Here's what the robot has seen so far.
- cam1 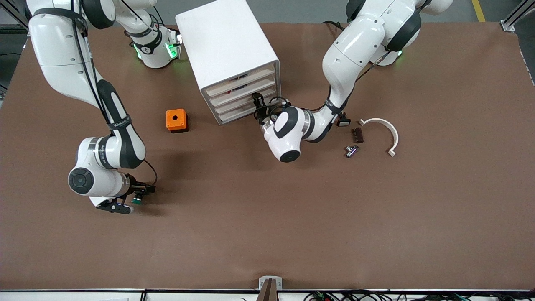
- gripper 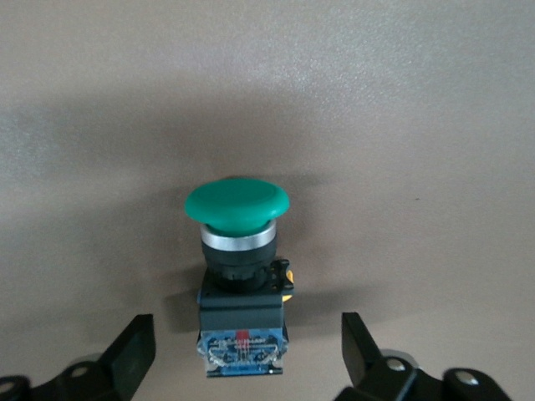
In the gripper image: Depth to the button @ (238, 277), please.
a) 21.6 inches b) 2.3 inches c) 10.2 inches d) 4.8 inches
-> d)
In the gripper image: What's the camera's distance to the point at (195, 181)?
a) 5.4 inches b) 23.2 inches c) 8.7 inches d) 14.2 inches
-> a)
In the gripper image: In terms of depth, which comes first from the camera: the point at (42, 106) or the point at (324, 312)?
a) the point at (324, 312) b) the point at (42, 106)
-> b)
